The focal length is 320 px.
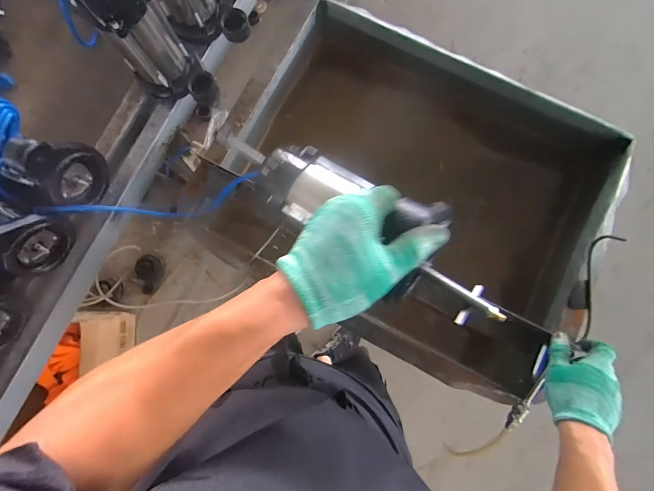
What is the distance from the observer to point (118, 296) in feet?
4.44

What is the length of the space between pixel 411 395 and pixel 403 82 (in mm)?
1135

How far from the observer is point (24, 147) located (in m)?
0.47

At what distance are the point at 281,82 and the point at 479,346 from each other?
2.300 ft

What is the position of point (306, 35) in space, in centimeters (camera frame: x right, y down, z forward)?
(-4.4, -44.9, 67.3)

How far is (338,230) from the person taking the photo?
0.23 metres

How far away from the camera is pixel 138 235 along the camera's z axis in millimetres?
1384

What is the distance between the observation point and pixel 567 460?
0.40m

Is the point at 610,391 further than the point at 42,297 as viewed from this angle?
No

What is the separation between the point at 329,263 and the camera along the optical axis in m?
0.23

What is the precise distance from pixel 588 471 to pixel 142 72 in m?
0.90

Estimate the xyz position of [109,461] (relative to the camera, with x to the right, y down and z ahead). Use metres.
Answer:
(-0.149, 0.147, 0.221)

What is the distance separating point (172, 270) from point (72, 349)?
0.43 metres

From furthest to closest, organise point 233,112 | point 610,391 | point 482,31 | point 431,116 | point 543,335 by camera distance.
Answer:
point 482,31
point 431,116
point 233,112
point 543,335
point 610,391

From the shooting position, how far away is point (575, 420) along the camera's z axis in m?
0.42

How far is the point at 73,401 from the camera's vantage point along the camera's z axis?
9.20 inches

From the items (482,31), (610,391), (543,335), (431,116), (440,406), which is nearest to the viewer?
(610,391)

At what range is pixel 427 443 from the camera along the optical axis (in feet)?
4.16

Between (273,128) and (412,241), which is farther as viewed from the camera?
(273,128)

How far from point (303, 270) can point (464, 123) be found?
70.4cm

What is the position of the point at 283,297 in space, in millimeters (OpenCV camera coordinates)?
(-31, 37, 233)

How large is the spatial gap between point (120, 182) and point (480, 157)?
2.615 ft
